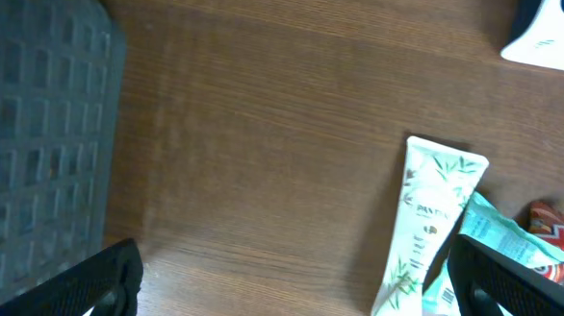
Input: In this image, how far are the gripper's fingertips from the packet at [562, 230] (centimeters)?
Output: 32.3 cm
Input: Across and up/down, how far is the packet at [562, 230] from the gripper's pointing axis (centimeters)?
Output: 25.1 cm right, 13.0 cm down
